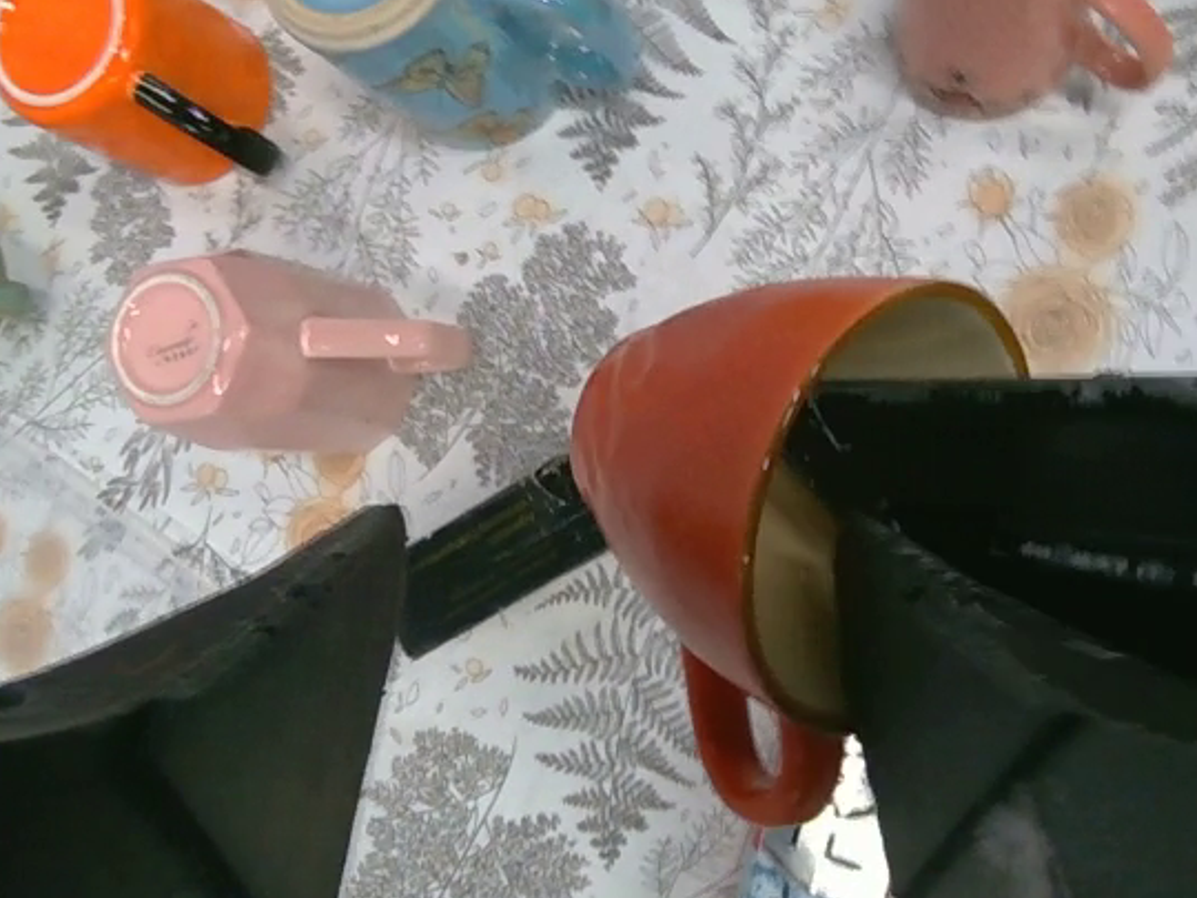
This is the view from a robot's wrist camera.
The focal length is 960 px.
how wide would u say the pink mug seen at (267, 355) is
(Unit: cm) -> 7.1 cm.
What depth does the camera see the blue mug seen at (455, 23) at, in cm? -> 33.2 cm.
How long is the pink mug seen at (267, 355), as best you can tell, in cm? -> 12.2 cm.
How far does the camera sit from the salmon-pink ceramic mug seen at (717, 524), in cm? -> 13.0 cm.
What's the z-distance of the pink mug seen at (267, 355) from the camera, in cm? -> 33.8 cm.
